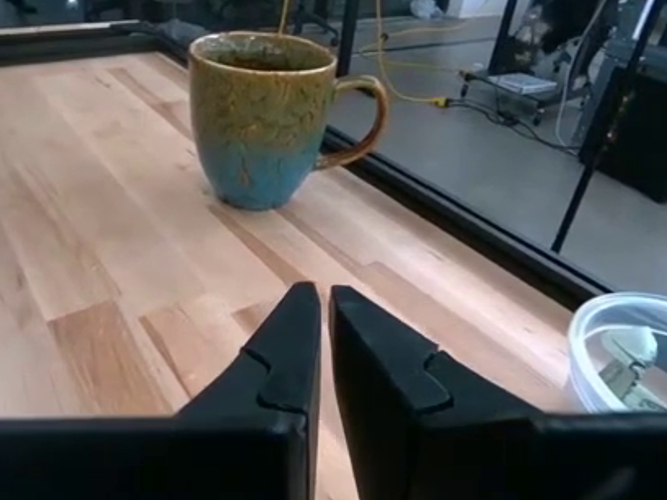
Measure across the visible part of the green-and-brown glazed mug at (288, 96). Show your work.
True size ≈ 12.6 cm
Endpoints: (288, 36), (288, 201)
Apparent size = 201 - 36 = 165 px
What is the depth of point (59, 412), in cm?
24.0
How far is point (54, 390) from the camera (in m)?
0.250
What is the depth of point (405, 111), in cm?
311.6
